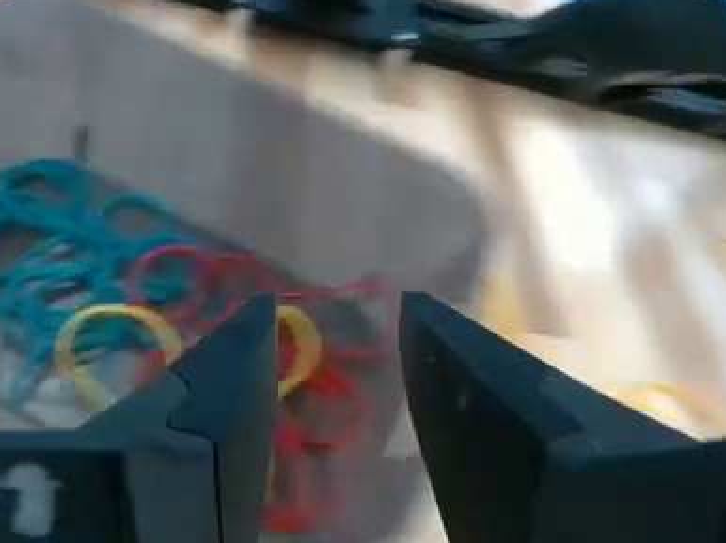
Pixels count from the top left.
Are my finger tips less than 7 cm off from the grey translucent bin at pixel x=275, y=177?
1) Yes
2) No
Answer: 2
